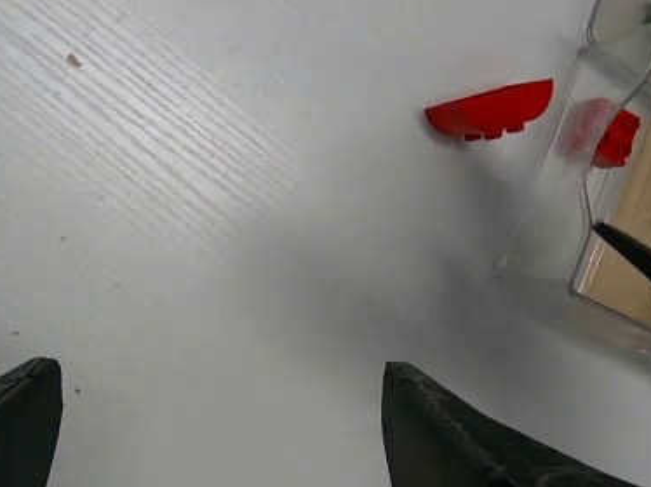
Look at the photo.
Query: Would you say the surface at 618,442 sits under 90 cm away from the camera?
(A) No (B) Yes
Result: B
Query: Give the depth of the surface at 498,353 relative to the camera.
(A) 43.9 cm (B) 95.4 cm
Result: A
Query: Okay, how far behind the surface at 63,479 does the surface at 573,190 sit?
(A) 14.5 cm (B) 20.7 cm
Result: A
